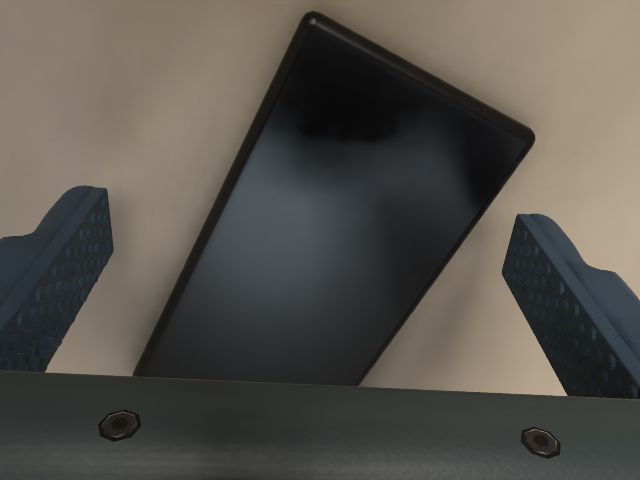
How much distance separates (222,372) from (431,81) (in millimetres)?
127

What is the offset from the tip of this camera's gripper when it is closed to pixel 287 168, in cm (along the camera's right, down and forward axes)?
(-0.8, -2.0, 1.5)

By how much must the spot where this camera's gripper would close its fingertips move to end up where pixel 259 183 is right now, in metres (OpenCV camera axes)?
(-0.017, -0.015, 0.018)

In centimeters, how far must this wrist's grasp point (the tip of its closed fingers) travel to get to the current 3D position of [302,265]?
3.4

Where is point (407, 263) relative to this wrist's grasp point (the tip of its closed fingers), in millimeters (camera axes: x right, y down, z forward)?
(31, 10, 33)

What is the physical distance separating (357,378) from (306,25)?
127mm

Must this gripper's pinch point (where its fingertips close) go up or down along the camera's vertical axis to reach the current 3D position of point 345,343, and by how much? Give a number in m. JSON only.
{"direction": "down", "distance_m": 0.040}

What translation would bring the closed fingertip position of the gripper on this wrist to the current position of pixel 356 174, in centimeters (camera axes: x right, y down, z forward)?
(1.3, -1.8, 1.7)

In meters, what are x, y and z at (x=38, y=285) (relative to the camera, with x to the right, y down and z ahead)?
(-0.056, 0.009, 0.116)

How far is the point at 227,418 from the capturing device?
0.071m

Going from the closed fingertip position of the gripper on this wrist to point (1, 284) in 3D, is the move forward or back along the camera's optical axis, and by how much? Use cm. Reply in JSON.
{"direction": "back", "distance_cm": 5.1}

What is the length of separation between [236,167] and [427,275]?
2.89 inches

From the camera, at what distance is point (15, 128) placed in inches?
7.08

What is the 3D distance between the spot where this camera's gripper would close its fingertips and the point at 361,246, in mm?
33

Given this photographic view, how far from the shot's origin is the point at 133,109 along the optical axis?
178 millimetres

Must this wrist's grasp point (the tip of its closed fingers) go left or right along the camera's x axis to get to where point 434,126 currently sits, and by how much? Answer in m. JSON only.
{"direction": "right", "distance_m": 0.036}

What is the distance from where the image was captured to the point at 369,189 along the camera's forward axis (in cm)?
18.3

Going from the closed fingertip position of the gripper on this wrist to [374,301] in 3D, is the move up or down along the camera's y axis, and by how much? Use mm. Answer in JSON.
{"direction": "down", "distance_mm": 24}

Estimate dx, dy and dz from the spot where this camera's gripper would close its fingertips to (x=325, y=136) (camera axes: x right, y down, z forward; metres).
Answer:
(0.004, -0.029, 0.011)

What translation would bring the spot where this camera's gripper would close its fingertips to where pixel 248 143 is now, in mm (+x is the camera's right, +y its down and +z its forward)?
(-20, -27, 12)
